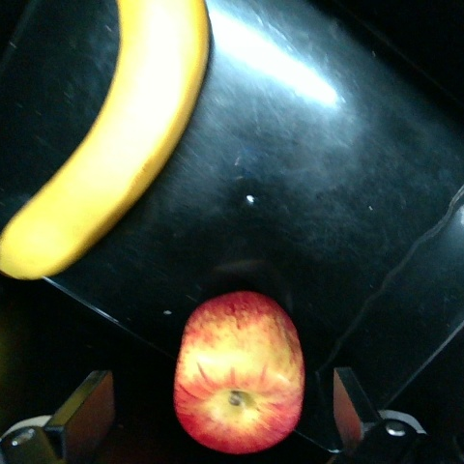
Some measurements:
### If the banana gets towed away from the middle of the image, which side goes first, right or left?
Left

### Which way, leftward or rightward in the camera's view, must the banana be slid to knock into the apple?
Rightward

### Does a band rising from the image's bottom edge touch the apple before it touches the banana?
Yes

